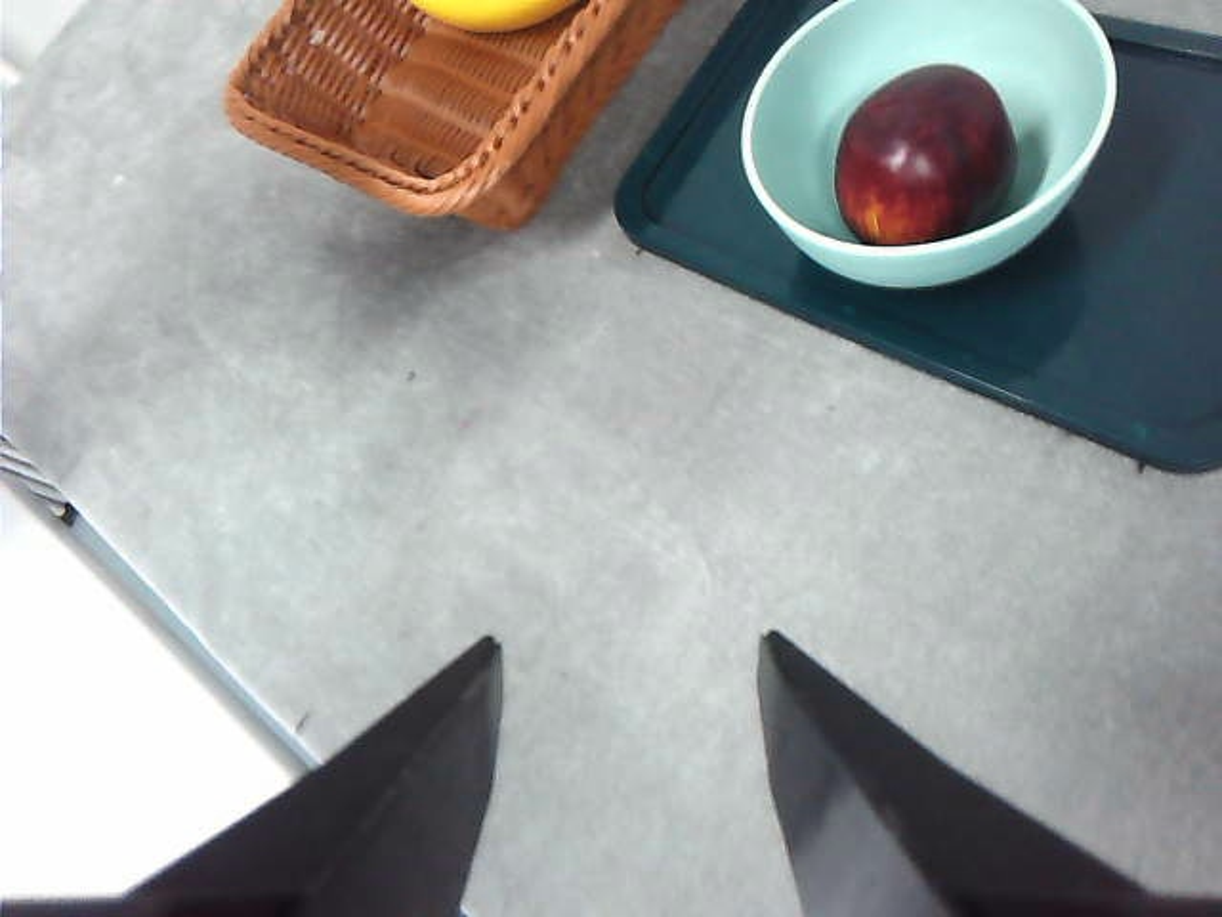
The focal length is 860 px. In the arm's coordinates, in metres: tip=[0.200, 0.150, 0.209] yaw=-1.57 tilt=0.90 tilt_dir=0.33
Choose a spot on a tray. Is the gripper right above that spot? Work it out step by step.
Tray: pixel (1127, 342)
Where the gripper would land: (847, 791)
Offset right in the picture ≈ 0.111 m
Offset up in the picture ≈ 0.140 m
Picture right, in the arm's axes = (cos(yaw), sin(yaw)) = (cos(-1.57), sin(-1.57)) = (0.001, -1.000)
Picture up, in the arm's axes = (-sin(yaw), cos(yaw)) = (1.000, 0.001)
Move = offset right * picture right + offset up * picture up = 0.111 * (0.001, -1.000) + 0.140 * (1.000, 0.001) = (0.140, -0.111) m
New position = tip + move = (0.200, 0.150) + (0.140, -0.111) = (0.340, 0.039) m
Length of the move = sqrt(0.140^2 + (-0.111)^2) = 0.179 m
Lined up (within 0.02 m)? 0.179 >= 0.02, so no
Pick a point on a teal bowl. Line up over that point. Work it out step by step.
Teal bowl: pixel (917, 249)
Where the gripper would land: (847, 791)
Offset right in the picture ≈ 0.050 m
Offset up in the picture ≈ 0.153 m
Picture right, in the arm's axes = (cos(yaw), sin(yaw)) = (cos(-1.57), sin(-1.57)) = (0.001, -1.000)
Picture up, in the arm's axes = (-sin(yaw), cos(yaw)) = (1.000, 0.001)
Move = offset right * picture right + offset up * picture up = 0.050 * (0.001, -1.000) + 0.153 * (1.000, 0.001) = (0.153, -0.050) m
New position = tip + move = (0.200, 0.150) + (0.153, -0.050) = (0.353, 0.100) m
Length of the move = sqrt(0.153^2 + (-0.050)^2) = 0.161 m
Lined up already (within 0.02 m)? 0.161 >= 0.02, so no
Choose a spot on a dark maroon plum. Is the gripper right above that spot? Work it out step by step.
Dark maroon plum: pixel (925, 151)
Where the gripper would land: (847, 791)
Offset right in the picture ≈ 0.057 m
Offset up in the picture ≈ 0.191 m
Picture right, in the arm's axes = (cos(yaw), sin(yaw)) = (cos(-1.57), sin(-1.57)) = (0.001, -1.000)
Picture up, in the arm's axes = (-sin(yaw), cos(yaw)) = (1.000, 0.001)
Move = offset right * picture right + offset up * picture up = 0.057 * (0.001, -1.000) + 0.191 * (1.000, 0.001) = (0.191, -0.057) m
New position = tip + move = (0.200, 0.150) + (0.191, -0.057) = (0.391, 0.093) m
Length of the move = sqrt(0.191^2 + (-0.057)^2) = 0.199 m
Lined up (within 0.02 m)? 0.199 >= 0.02, so no
